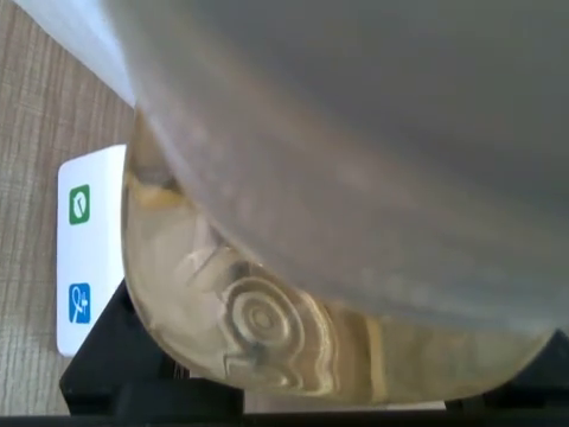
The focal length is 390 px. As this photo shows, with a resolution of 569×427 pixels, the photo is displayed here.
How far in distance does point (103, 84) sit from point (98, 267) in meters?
0.12

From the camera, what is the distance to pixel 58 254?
0.587 feet

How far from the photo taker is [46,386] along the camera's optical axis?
0.571ft

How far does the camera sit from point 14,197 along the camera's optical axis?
174mm

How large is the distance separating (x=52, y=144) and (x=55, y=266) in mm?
62

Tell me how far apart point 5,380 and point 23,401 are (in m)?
0.01

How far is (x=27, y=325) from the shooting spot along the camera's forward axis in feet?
0.56

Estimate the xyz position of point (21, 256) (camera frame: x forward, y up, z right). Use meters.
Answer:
(0.173, -0.020, -0.121)

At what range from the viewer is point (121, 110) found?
0.23m

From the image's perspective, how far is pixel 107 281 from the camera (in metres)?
0.16

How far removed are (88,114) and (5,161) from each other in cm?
5.2

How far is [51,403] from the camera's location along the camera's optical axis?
174 mm

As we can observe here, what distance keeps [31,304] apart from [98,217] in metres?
0.05

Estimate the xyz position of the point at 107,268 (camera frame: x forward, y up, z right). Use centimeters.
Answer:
(16.2, -2.3, -7.6)

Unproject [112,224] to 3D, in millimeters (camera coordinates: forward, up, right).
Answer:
(168, -5, -76)

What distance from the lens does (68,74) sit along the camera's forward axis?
203 mm

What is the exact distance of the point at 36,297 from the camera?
175 millimetres

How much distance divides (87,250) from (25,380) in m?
0.06
